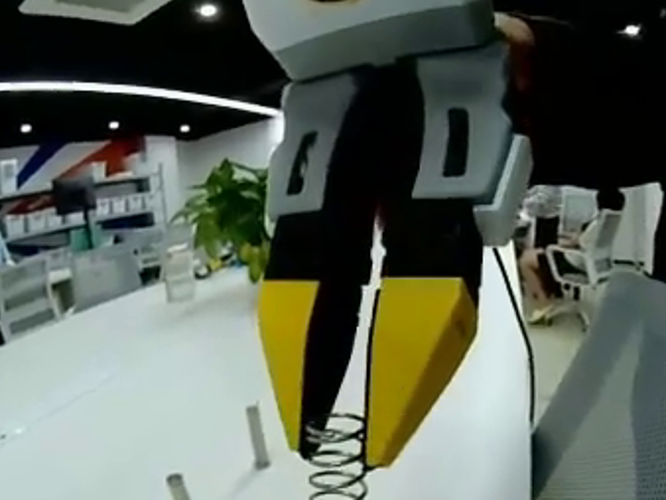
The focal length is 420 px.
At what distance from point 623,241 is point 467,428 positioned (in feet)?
17.174

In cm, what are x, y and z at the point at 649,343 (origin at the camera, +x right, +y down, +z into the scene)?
(22.4, 5.3, 22.8)

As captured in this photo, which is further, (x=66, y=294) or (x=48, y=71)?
(x=48, y=71)

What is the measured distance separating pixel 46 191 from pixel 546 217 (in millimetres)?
5932

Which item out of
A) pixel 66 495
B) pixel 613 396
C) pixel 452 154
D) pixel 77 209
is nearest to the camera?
pixel 452 154

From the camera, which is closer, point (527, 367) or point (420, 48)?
point (420, 48)

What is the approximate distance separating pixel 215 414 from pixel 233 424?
0.038 m

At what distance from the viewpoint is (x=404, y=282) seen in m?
0.098

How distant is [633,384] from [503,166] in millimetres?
239

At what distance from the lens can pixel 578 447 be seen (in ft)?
0.872

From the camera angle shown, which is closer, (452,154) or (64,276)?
(452,154)

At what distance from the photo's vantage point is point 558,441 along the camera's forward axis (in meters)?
0.296

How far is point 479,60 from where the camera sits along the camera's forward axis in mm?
119

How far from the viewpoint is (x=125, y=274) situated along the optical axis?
3047 mm

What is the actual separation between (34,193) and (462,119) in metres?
6.119

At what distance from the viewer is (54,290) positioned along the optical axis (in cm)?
279.5

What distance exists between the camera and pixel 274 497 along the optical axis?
27.8 cm

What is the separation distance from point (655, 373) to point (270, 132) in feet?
22.048

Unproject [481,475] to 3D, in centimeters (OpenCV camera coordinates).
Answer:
(11.8, 17.2, 27.6)

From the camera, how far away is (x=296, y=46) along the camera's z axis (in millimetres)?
133

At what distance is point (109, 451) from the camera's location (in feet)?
1.149

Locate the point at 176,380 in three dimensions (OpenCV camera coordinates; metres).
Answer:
(-0.220, 0.173, 0.529)

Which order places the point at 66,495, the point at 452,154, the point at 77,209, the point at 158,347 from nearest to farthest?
the point at 452,154 → the point at 66,495 → the point at 158,347 → the point at 77,209
